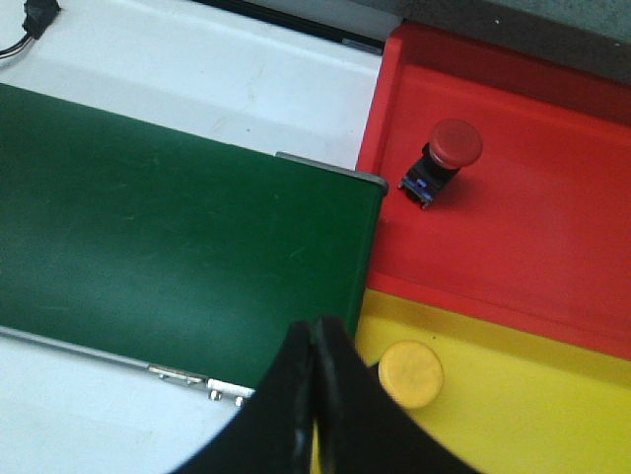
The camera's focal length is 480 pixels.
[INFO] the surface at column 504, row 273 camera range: 38.5 centimeters.
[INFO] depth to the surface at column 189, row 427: 32.1 centimeters.
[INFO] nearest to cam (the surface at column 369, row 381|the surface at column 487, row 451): The surface at column 369, row 381.
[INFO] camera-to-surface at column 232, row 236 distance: 30.0 centimeters.
